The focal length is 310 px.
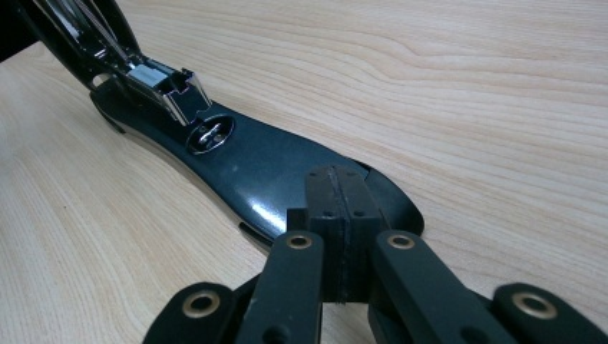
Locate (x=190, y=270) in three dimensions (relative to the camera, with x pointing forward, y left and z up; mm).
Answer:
(132, 48, -42)

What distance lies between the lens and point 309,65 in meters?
0.206

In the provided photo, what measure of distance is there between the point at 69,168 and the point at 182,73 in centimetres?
11.9

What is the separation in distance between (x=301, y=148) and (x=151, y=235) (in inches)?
3.29

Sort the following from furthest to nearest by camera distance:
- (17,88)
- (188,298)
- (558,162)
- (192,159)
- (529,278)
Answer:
(17,88) → (192,159) → (558,162) → (529,278) → (188,298)

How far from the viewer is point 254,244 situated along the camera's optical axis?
0.432ft

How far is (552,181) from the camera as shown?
0.117 m

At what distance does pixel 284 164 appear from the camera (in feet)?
0.445

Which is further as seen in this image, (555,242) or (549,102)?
(549,102)

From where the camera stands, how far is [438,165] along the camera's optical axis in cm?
13.4

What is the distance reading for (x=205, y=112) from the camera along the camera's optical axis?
0.165 metres

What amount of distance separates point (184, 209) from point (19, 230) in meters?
0.105

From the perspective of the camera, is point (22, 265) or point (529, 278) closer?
point (529, 278)

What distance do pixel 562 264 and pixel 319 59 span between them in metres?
0.167

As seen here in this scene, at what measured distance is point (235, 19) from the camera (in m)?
0.284

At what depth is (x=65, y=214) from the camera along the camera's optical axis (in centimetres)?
17.4

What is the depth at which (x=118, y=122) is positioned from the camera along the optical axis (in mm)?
194

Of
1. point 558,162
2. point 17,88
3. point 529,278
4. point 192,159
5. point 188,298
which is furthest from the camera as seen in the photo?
point 17,88

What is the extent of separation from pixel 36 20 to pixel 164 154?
0.107m

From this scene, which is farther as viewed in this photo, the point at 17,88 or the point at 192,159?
the point at 17,88

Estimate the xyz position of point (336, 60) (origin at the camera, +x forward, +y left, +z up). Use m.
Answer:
(0.202, -0.021, 0.072)

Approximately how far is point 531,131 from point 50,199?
0.256 metres

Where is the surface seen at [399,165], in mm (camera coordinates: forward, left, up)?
(139, -43, 3)
